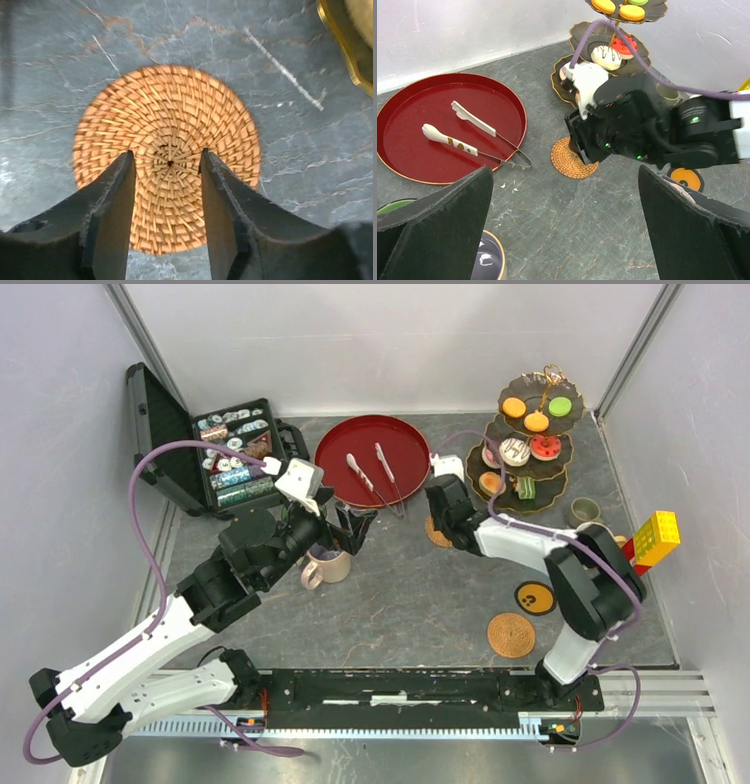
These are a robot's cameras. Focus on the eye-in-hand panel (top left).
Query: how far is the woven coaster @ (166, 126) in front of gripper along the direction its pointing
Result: 4.4 cm in the pointing direction.
